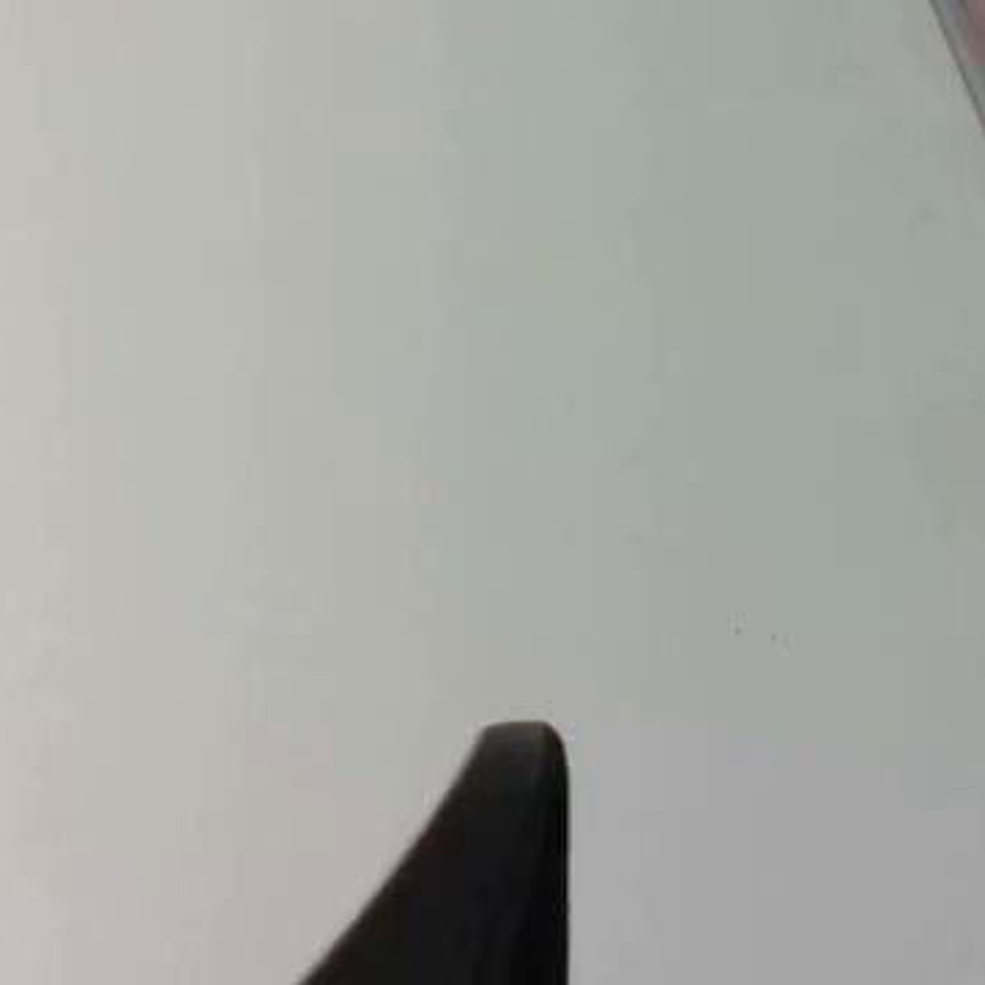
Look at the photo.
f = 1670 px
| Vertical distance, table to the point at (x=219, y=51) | 0.0cm. |
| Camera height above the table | 38.4cm. |
